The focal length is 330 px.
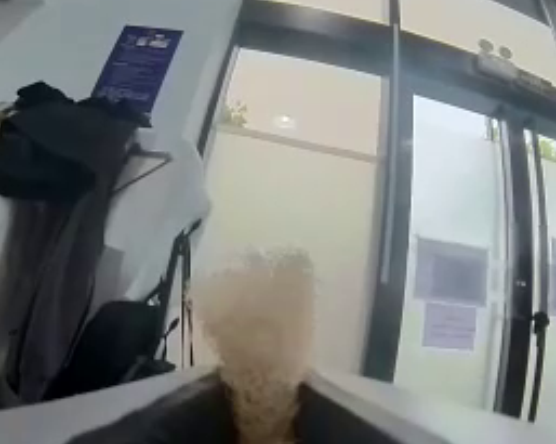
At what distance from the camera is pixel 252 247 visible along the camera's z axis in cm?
149.3

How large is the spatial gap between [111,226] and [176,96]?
0.663 m

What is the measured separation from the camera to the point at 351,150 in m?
1.663

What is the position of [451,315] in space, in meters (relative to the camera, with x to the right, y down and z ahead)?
(0.858, 0.467, 1.483)

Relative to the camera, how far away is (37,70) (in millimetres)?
1227

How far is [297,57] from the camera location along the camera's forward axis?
177.4 cm

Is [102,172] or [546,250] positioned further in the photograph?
[546,250]

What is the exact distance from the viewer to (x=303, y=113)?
1.689 m

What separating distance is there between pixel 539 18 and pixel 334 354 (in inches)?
131.00

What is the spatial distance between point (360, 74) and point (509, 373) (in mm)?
1848

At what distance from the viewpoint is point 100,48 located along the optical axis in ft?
4.160

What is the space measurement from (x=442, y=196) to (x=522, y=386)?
43.90 inches

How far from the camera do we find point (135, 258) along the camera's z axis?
0.830 metres

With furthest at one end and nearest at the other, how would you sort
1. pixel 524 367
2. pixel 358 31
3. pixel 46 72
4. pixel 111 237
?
pixel 358 31
pixel 524 367
pixel 46 72
pixel 111 237

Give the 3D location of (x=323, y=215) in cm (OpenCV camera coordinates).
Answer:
(22.1, -3.1, 156.3)

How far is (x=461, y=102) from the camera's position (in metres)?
1.769

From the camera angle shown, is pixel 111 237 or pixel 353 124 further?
pixel 353 124
